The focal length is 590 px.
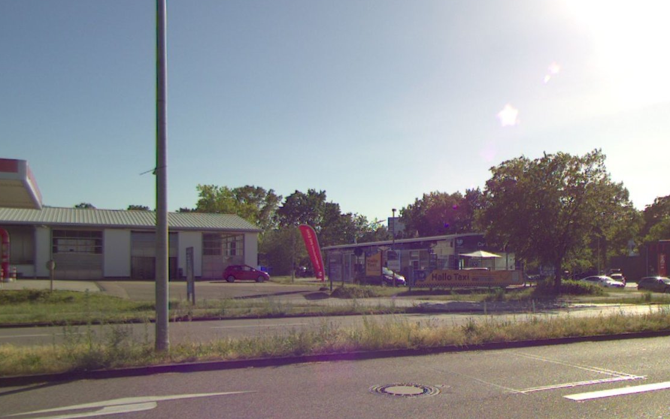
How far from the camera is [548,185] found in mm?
33009

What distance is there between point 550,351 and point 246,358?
493 cm

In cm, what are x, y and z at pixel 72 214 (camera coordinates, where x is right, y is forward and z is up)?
(-2246, 5495, -62)

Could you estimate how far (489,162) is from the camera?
36405mm

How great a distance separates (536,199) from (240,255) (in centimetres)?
3310

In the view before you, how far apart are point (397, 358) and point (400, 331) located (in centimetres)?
152

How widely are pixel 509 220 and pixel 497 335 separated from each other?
22.1 meters

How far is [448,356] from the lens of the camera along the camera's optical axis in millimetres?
8766

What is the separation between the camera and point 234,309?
2148 centimetres

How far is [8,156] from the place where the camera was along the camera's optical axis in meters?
30.9

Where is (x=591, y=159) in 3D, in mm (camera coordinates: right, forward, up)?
(15620, 34429, 3004)

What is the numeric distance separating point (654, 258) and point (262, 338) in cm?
6470

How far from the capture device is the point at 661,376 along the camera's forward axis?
23.3 ft

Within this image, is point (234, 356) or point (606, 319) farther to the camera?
point (606, 319)

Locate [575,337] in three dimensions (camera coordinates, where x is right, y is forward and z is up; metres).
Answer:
(4.70, 10.88, -2.39)

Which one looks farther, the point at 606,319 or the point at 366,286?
the point at 366,286

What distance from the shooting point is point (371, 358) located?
8878 millimetres

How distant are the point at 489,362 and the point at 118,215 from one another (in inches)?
2098

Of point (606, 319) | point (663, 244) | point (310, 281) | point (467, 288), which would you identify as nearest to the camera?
point (606, 319)

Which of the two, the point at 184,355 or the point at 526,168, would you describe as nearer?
the point at 184,355

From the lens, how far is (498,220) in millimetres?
32795

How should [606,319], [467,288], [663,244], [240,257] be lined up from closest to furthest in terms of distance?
[606,319] → [467,288] → [240,257] → [663,244]

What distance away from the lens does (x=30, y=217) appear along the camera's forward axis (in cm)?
5191
